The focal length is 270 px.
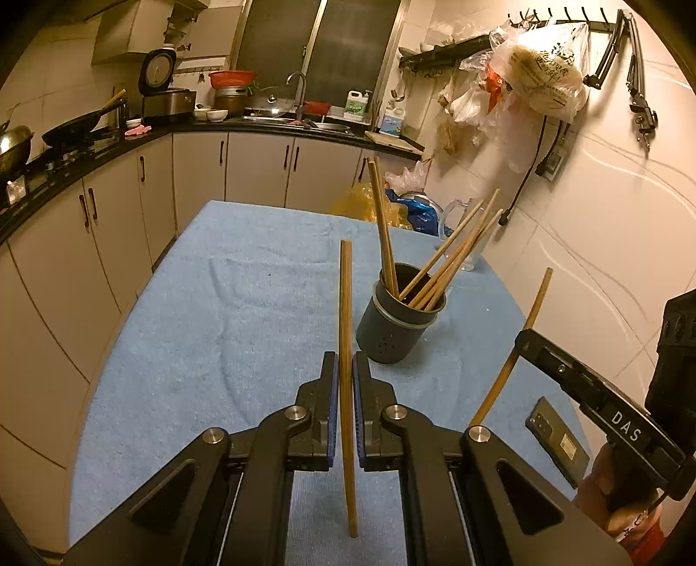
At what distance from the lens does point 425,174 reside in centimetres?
121.2

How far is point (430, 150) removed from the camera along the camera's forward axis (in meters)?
1.230

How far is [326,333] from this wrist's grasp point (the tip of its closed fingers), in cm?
20.8

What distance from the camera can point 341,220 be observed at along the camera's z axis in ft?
1.937

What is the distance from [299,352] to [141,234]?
49.64 inches

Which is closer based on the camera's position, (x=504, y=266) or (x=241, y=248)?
(x=241, y=248)

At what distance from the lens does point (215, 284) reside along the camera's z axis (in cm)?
35.0

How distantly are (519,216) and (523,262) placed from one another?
144mm

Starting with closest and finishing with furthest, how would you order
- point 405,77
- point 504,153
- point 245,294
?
1. point 245,294
2. point 504,153
3. point 405,77

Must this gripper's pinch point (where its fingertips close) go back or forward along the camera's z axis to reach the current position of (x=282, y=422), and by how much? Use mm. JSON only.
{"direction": "back", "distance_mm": 58}

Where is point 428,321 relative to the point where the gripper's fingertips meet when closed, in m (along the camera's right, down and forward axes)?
(0.088, -0.002, 0.145)

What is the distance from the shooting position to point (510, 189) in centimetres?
68.6

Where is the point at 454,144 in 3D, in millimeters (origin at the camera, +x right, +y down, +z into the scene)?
(457, -615, 942)

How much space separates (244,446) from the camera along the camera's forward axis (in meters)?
0.066

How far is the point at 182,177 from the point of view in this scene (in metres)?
1.250

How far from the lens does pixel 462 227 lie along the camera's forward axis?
29.2cm

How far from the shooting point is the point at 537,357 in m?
0.131

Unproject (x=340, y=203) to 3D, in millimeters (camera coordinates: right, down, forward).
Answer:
(-19, -295, 879)

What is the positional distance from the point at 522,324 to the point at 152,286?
26.17 inches

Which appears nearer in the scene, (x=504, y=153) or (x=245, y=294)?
(x=245, y=294)

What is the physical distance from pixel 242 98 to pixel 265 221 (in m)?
1.419

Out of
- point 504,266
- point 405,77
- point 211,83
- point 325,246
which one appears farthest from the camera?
point 405,77

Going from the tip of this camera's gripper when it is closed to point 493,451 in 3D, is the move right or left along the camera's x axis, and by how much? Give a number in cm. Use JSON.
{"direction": "right", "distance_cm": 4.0}

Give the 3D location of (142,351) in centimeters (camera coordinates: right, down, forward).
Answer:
(-23.4, 7.0, 23.6)

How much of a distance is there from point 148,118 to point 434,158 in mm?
1588

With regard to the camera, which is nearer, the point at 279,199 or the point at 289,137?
the point at 289,137

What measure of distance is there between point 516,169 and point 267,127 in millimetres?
1173
